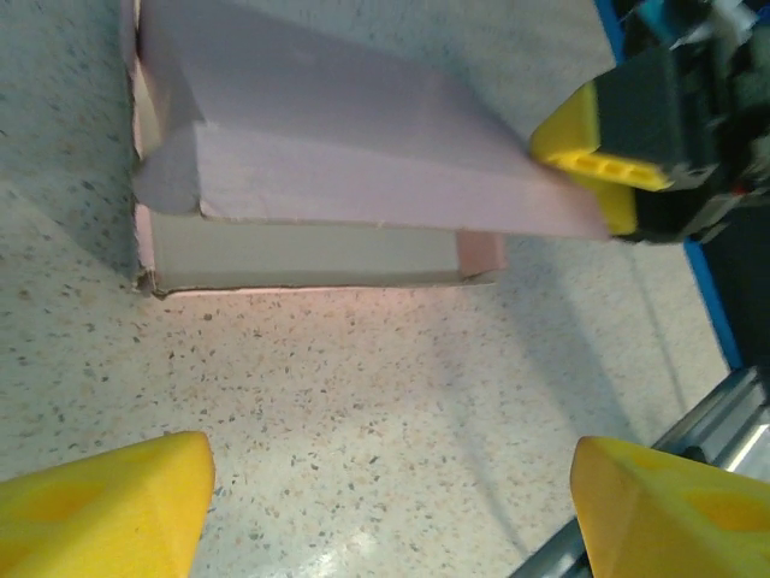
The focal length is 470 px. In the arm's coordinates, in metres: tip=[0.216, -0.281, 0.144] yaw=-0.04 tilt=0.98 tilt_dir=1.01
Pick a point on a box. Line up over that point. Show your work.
Box: pixel (311, 159)
Where the gripper would land: (200, 453)
Gap right in the image ≈ -0.006 m (measured parallel to the ground, though from here the point appears right of the landing spot)
Gap up in the image ≈ 0.086 m
Image right, in the arm's axes = (cos(yaw), sin(yaw)) = (cos(-0.04), sin(-0.04)) = (0.999, -0.040)
Image up, in the arm's axes = (-sin(yaw), cos(yaw)) = (0.040, 0.999)
Move = gap right × image right + gap up × image up = -0.006 × (0.999, -0.040) + 0.086 × (0.040, 0.999) = (-0.003, 0.086) m
Goal = tip + move = (0.216, -0.281) + (-0.003, 0.086) = (0.213, -0.195) m
Length of the move = √((-0.003)² + 0.086²) = 0.086 m
Lined up to begin with (within 0.02 m)? 0.086 ≥ 0.02, so no
